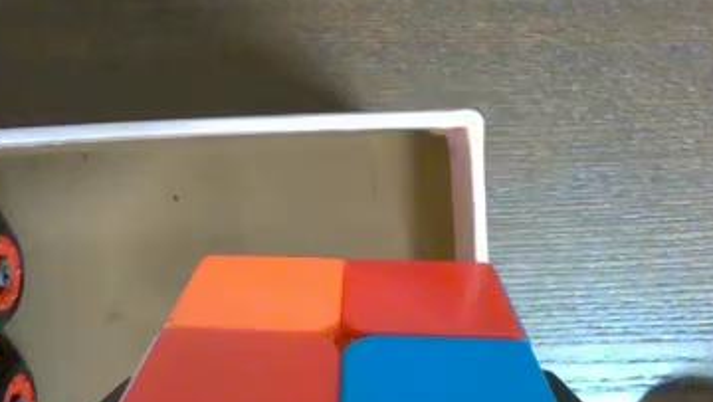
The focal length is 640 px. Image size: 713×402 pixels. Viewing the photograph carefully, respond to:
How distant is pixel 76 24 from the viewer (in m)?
0.199

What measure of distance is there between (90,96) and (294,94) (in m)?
0.066

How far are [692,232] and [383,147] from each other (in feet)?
0.375

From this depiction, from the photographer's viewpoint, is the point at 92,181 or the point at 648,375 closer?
the point at 92,181

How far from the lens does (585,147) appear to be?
0.226m

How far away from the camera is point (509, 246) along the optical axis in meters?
0.225

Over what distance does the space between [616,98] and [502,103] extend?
4.1cm

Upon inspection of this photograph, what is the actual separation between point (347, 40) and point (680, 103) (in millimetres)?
118

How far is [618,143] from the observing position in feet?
0.746

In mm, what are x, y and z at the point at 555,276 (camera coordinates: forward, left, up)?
(228, -68, -26)

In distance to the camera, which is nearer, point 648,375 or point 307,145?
point 307,145

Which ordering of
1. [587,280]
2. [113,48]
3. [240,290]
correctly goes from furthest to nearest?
[587,280] > [113,48] > [240,290]

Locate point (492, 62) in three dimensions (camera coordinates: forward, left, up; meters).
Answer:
(0.219, -0.045, 0.047)

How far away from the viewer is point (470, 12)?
0.710ft

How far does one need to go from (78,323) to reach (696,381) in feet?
0.709

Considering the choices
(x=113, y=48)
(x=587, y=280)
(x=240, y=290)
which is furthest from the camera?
(x=587, y=280)

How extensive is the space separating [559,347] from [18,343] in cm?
18.3

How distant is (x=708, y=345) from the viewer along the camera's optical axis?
0.783 feet

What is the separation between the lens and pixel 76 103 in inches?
7.91

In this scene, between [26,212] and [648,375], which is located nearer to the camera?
[26,212]

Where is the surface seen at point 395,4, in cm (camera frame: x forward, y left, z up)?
(21.3, -1.3, 6.5)

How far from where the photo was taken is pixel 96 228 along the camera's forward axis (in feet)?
0.674

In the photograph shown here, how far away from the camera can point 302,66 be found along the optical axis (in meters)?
0.210
